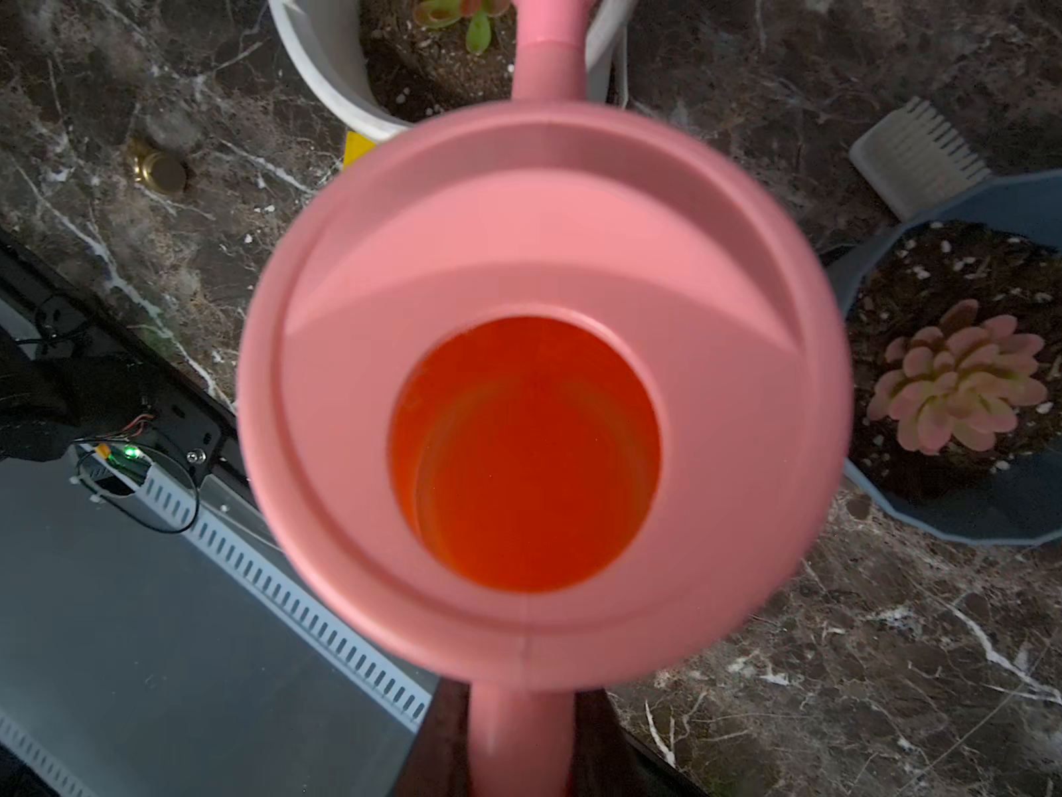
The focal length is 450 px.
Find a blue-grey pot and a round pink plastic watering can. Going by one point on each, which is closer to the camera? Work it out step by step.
Blue-grey pot: pixel (1017, 513), depth ≈ 19.9 cm
Round pink plastic watering can: pixel (539, 206), depth ≈ 6.6 cm
Comparison: 6.6 < 19.9
Answer: round pink plastic watering can
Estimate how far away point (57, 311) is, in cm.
41.4
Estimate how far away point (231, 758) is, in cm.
45.8
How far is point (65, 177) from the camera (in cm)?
40.1
